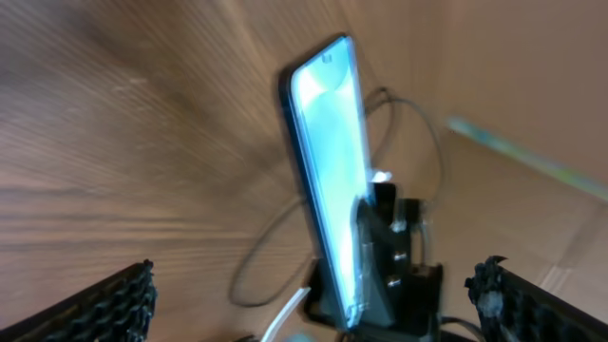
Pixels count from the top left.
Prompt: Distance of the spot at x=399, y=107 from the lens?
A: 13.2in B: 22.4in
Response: B

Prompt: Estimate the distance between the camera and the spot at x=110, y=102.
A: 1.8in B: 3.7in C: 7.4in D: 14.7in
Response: C

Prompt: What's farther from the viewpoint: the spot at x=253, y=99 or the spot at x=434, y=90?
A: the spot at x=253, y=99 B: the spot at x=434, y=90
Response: B

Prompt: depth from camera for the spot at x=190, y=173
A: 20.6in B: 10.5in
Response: B

